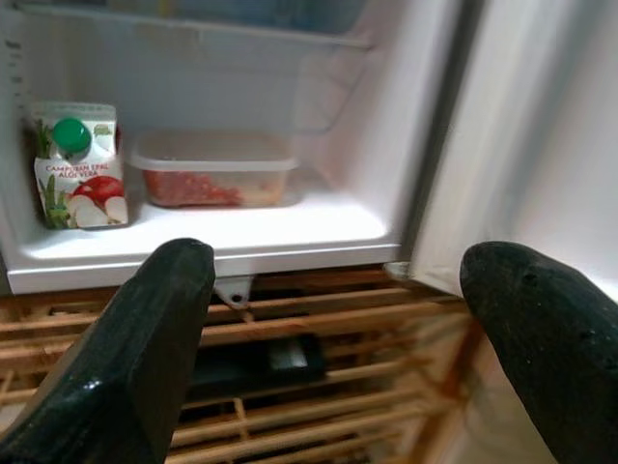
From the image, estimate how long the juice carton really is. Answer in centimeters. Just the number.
11.1

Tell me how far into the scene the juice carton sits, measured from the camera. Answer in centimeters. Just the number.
32.8

